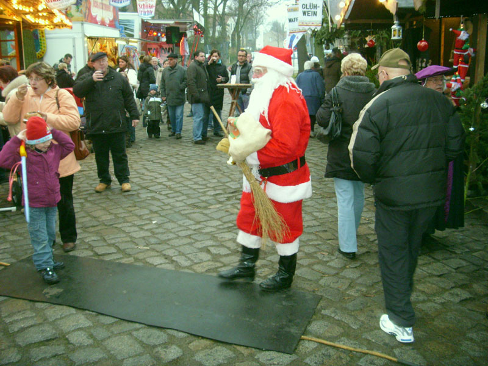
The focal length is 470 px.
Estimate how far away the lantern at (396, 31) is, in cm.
655.5
